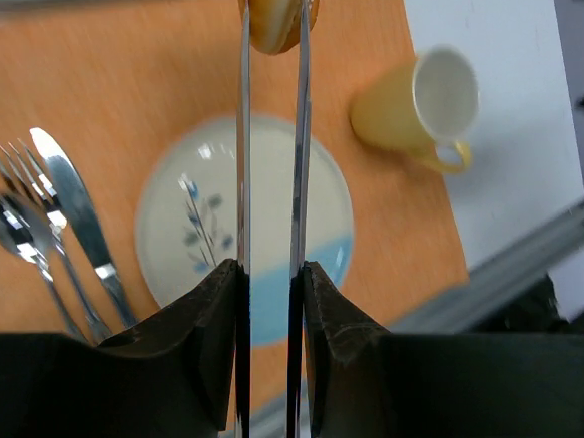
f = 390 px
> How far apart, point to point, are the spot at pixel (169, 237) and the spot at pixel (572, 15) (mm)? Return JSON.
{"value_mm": 630}
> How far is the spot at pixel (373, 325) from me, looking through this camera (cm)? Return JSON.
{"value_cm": 8.6}
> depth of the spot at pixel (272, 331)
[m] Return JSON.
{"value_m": 0.371}
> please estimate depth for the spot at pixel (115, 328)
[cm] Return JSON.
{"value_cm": 31.2}
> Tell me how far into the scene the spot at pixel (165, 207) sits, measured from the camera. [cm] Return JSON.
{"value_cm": 32.2}
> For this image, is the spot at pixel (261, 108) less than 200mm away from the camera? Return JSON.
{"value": false}
